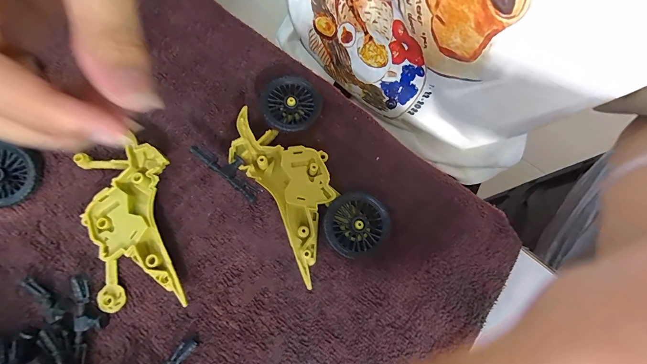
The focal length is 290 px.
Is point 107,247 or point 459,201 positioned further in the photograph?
point 459,201

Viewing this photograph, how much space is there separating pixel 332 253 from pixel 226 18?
7.14 inches

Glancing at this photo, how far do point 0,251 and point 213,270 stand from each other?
122 millimetres

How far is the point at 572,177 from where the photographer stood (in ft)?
1.823

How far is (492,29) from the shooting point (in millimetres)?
173

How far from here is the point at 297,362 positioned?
152 mm

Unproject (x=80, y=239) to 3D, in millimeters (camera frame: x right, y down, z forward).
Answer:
(-141, 33, 166)

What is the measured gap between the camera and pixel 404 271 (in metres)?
0.165

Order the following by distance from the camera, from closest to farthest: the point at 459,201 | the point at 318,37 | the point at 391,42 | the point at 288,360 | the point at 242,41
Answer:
the point at 288,360
the point at 459,201
the point at 242,41
the point at 391,42
the point at 318,37

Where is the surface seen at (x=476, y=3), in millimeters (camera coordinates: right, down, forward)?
(91, -106, 169)

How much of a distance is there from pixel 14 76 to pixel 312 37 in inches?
9.45

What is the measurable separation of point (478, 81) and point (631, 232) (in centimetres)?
13.7

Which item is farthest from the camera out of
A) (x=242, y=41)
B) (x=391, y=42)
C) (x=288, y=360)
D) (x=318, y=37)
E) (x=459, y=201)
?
(x=318, y=37)

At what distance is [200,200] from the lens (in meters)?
0.174

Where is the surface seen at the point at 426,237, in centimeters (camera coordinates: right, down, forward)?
(6.1, 3.3, 17.1)

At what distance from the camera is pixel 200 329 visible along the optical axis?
155 millimetres

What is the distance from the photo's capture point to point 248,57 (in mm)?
199

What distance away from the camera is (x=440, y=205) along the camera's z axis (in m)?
0.178

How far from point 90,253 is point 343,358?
15.4 cm

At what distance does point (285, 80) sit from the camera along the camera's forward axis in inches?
7.16

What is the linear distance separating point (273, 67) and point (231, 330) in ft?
0.543

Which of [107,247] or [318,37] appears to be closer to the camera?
[107,247]

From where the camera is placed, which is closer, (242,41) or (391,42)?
(242,41)
